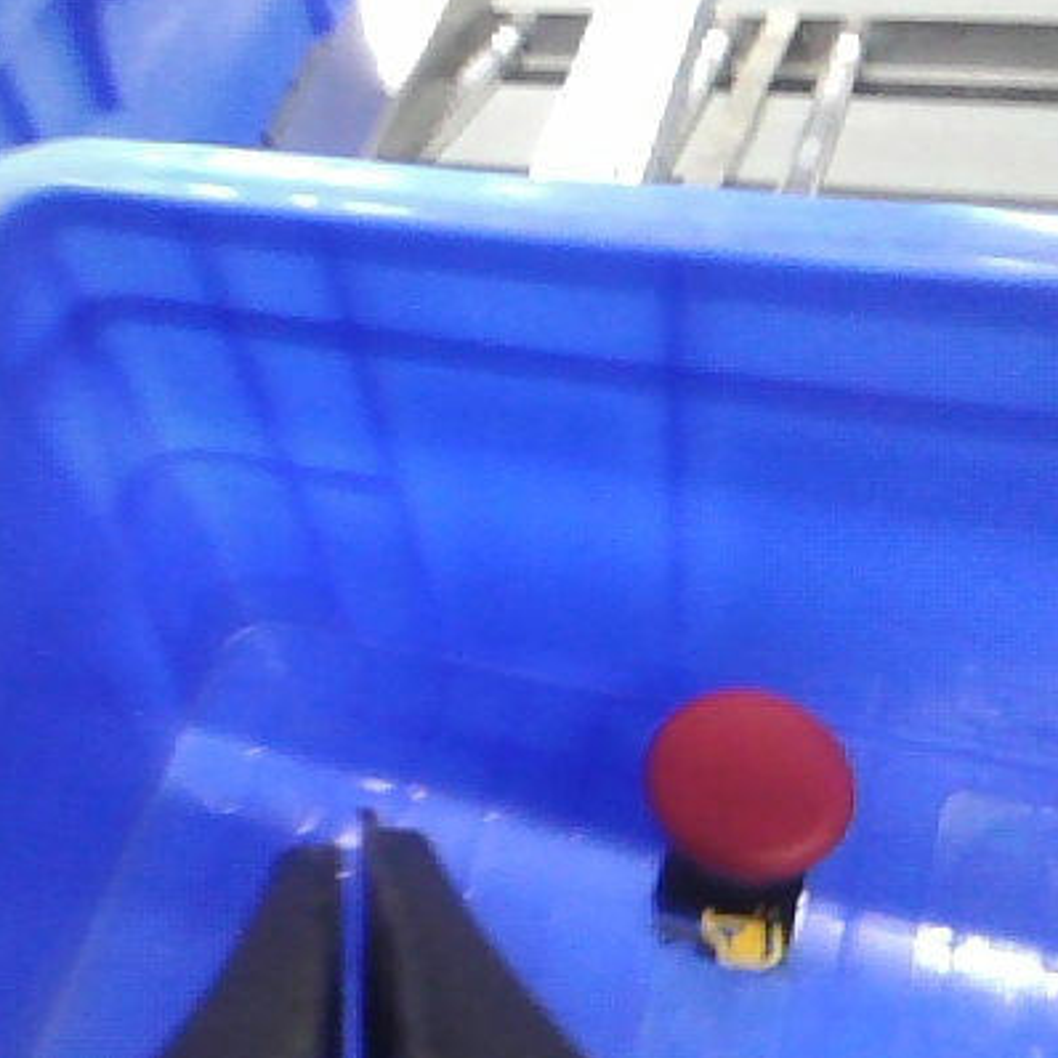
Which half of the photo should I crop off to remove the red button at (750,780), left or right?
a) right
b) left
a
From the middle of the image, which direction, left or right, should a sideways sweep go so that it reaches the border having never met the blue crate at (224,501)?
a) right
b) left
a
